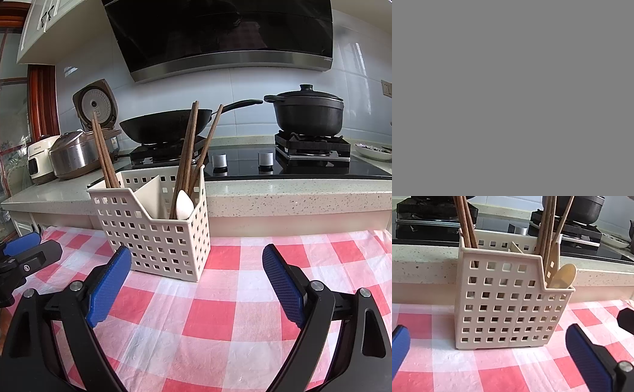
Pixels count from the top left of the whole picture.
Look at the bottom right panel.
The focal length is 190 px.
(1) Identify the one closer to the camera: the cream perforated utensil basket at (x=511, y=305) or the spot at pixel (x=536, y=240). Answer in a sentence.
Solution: The cream perforated utensil basket at (x=511, y=305) and the spot at pixel (x=536, y=240) differ in depth, and the closer of them is the cream perforated utensil basket at (x=511, y=305).
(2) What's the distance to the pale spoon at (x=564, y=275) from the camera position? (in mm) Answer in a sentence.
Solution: The z-distance from the camera to the pale spoon at (x=564, y=275) is 252 millimeters.
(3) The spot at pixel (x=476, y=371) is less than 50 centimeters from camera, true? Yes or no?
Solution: yes
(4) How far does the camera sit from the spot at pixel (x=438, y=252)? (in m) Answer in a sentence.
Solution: In camera coordinates, the spot at pixel (x=438, y=252) has a depth of 0.294 meters.
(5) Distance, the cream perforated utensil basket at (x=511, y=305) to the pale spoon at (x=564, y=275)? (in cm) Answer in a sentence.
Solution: In the real scene, the cream perforated utensil basket at (x=511, y=305) and the pale spoon at (x=564, y=275) are separated by 8.3 centimeters, point to point.
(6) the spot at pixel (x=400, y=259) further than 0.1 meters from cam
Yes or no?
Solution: yes
